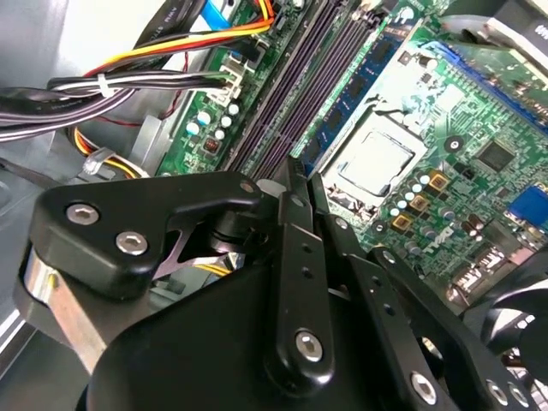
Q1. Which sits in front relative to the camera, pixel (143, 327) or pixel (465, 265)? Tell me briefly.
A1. Pixel (143, 327), I think.

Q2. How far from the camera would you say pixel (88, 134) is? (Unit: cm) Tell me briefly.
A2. Depth: 22.6 centimeters.

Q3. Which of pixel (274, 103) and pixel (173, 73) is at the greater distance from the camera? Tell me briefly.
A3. pixel (274, 103)

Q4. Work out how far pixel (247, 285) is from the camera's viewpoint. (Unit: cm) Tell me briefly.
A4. Its depth is about 8.1 centimeters.

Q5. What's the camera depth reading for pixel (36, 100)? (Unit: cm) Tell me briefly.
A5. Approximately 14.1 centimeters.

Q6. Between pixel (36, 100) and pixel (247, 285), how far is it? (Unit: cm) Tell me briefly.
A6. Around 12.8 centimeters, point to point.

